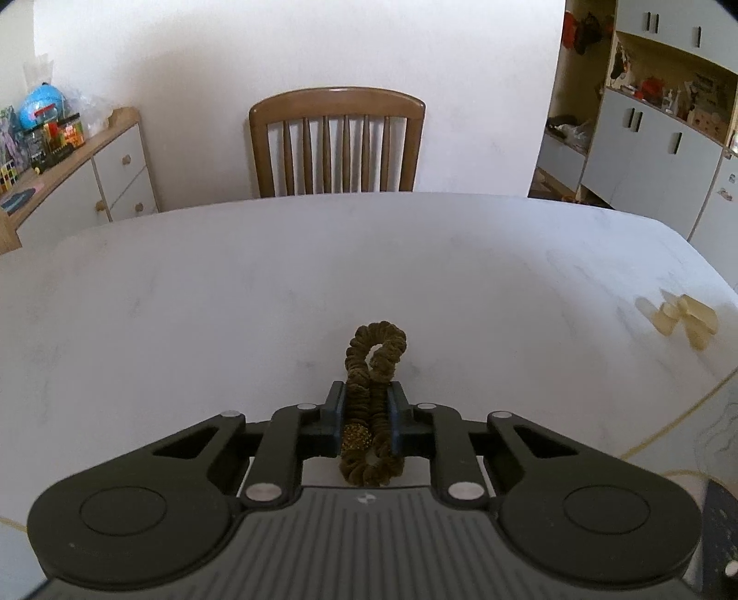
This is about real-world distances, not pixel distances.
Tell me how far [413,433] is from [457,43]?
3.510ft

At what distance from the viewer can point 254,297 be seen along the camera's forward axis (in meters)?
0.229

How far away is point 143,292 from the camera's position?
0.226 meters

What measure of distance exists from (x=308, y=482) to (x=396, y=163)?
3.083 ft

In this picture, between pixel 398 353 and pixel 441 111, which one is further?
pixel 441 111

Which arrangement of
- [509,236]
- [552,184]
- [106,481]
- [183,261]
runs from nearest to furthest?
[106,481] < [183,261] < [509,236] < [552,184]

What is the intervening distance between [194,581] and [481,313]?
22.3 cm

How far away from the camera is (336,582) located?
1.47 inches

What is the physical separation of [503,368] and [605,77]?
262.0 cm

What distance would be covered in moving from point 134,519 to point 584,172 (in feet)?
9.187

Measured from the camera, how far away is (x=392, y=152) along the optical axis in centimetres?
91.3

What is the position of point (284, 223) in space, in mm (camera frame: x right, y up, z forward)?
(-73, 77, 298)

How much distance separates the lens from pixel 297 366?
19.0 centimetres

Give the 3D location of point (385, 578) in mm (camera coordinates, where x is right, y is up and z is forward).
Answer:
(3, -38, 38)

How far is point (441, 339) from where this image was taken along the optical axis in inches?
8.23

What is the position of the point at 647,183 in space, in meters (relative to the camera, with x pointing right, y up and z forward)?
(1.755, 0.781, 1.516)

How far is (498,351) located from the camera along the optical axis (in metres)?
0.204

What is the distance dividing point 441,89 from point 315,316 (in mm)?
950

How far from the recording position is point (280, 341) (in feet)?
0.663

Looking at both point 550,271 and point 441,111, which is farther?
point 441,111

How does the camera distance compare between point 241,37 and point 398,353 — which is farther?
point 241,37

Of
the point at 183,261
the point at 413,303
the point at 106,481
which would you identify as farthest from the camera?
the point at 183,261

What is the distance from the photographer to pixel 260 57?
695 millimetres
